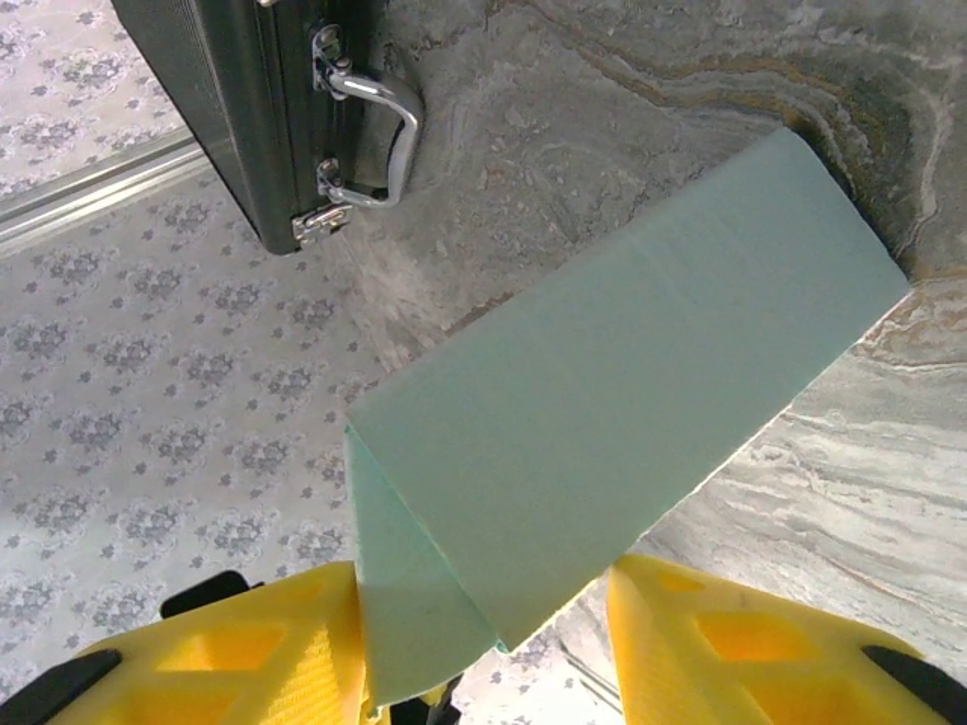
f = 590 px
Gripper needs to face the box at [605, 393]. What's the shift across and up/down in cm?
right: 1.8 centimeters; up: 2.7 centimeters
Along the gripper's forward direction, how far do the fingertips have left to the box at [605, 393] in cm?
1.4 centimeters
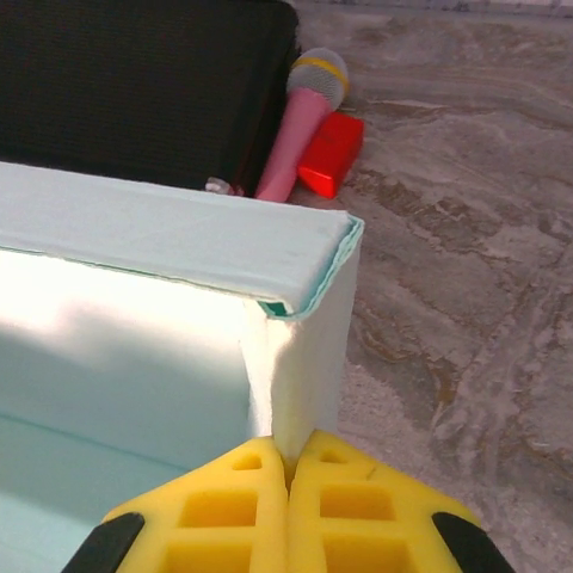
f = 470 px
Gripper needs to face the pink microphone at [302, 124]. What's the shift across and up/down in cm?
right: 1.6 centimeters; up: 3.1 centimeters
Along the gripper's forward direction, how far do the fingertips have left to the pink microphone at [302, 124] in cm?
32.0 centimeters
